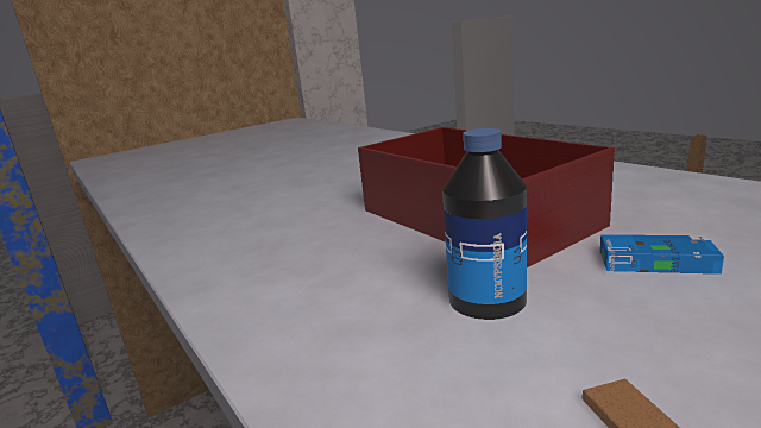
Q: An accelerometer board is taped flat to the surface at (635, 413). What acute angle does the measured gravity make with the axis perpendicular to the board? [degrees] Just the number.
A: 0
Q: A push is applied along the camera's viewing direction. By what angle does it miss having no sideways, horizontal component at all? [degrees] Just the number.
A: 70
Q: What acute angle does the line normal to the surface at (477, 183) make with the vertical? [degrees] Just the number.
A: 55
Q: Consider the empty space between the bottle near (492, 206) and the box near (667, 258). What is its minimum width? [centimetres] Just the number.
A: 9.0
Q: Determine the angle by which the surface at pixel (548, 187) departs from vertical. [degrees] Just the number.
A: 0
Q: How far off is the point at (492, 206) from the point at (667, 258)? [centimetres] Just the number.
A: 19.7
